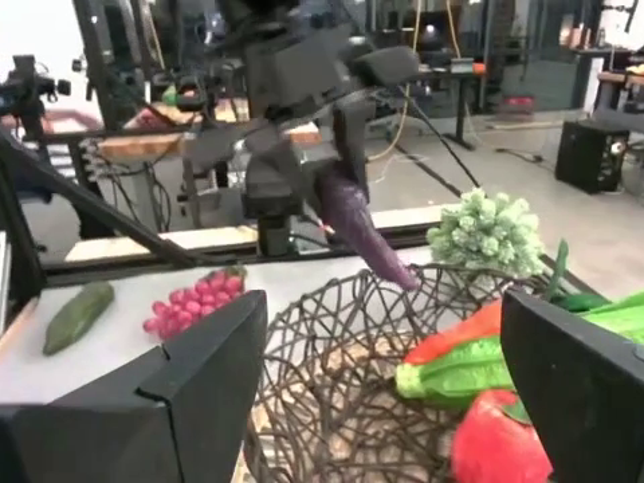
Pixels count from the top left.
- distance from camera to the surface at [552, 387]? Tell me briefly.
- It's roughly 0.08 m from the lens.
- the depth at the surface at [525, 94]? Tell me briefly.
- Close to 4.61 m.
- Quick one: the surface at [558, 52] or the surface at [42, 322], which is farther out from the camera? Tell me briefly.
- The surface at [558, 52] is further.
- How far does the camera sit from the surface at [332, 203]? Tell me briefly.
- Around 0.33 m.
